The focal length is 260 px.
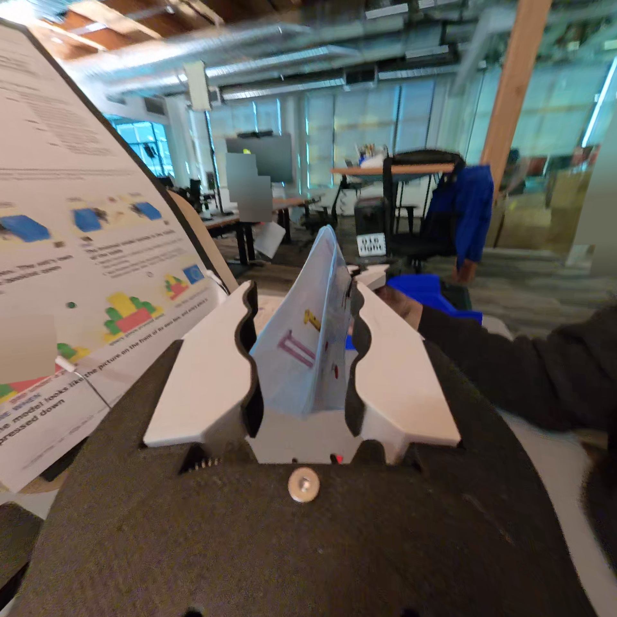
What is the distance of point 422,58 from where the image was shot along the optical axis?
446.0 centimetres

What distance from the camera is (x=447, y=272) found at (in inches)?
117.87

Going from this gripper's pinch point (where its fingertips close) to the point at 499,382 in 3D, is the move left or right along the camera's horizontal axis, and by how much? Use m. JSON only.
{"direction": "right", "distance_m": 0.273}

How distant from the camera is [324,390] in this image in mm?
169

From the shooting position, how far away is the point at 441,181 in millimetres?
2151

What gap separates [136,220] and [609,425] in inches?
24.88

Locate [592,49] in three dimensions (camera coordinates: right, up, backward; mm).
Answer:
(3935, 3596, -3591)

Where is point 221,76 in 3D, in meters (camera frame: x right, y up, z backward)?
(-1.598, 4.253, -4.742)

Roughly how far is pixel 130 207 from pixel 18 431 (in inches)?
9.94

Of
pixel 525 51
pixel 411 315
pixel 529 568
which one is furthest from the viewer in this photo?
pixel 525 51

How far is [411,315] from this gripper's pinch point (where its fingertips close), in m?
0.291

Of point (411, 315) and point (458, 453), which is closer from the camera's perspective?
point (458, 453)

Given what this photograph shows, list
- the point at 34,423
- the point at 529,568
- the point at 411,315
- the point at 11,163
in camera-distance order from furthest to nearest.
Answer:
the point at 411,315 → the point at 11,163 → the point at 34,423 → the point at 529,568

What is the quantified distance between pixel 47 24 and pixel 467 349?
6763 millimetres

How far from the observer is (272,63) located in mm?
4321

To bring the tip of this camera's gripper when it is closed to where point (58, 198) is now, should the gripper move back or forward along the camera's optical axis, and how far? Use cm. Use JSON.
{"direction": "forward", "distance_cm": 10.5}

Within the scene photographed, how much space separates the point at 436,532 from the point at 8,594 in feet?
1.431

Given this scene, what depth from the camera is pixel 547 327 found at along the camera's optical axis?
1945 millimetres

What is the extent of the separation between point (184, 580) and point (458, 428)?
2.46 inches

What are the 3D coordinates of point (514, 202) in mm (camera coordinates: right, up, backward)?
(2936, 1513, -3698)

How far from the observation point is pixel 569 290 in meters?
2.506

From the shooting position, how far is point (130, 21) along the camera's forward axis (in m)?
3.991

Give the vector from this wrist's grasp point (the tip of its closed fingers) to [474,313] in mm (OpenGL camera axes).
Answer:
(334, -24, -368)

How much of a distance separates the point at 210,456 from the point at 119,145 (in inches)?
17.60

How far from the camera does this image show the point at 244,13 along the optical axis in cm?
395.2

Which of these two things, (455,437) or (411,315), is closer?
(455,437)

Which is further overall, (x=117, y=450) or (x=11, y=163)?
(x=11, y=163)
